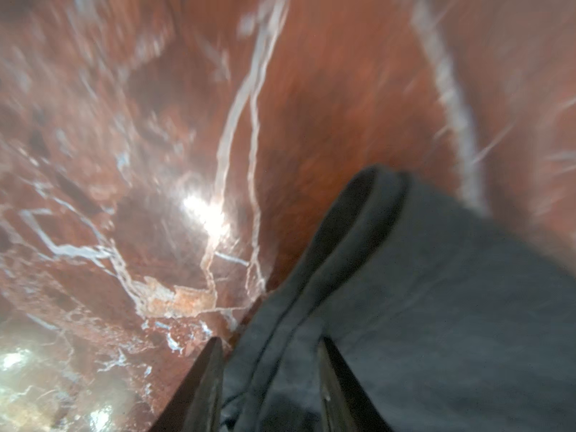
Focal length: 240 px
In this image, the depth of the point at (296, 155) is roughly 7.2 cm.
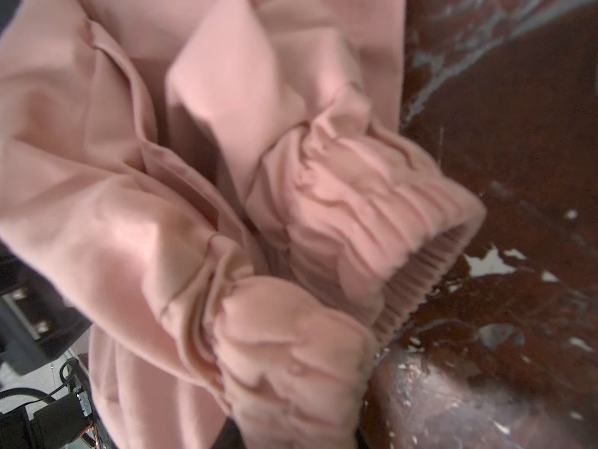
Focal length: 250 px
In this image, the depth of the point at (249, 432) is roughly 6.1 cm.
